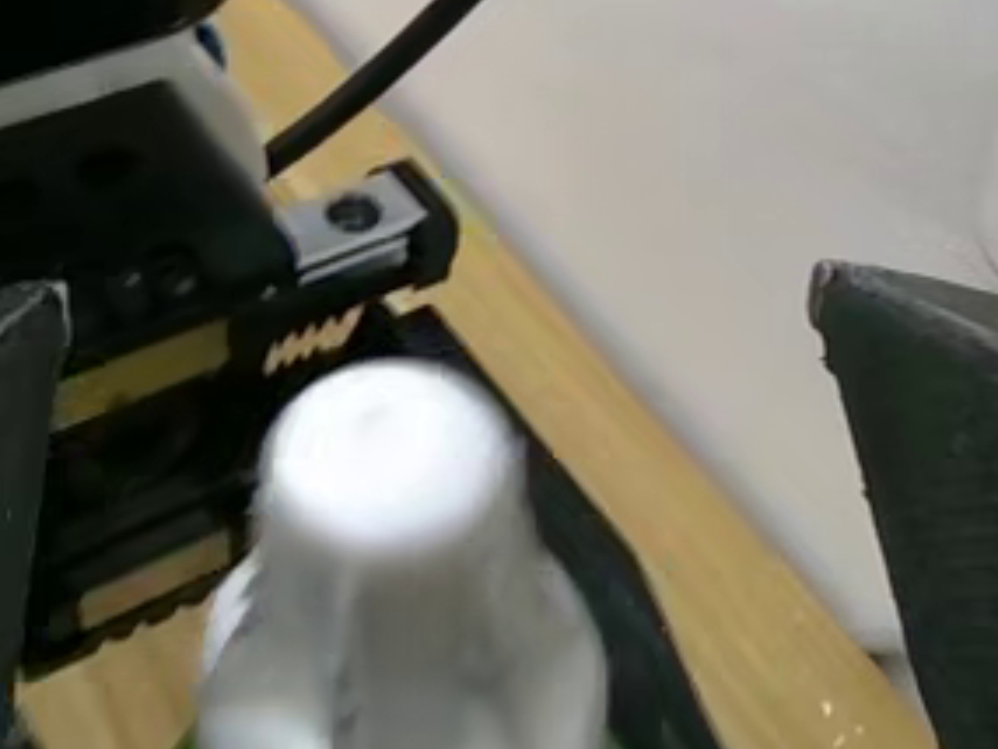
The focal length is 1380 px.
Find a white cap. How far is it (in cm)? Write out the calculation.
Position in the image: (404, 705)
Endpoints: (206, 676), (605, 691)
Span in the image = √((605 − 206)² + (691 − 676)²) = 399 px
Real span ≈ 2.5 cm
Depth = focal length × real span / span in the image = 1380 × 2.5 / 399 = 8.6 cm
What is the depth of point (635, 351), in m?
0.441
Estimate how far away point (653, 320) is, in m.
0.425
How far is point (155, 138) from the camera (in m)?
0.141
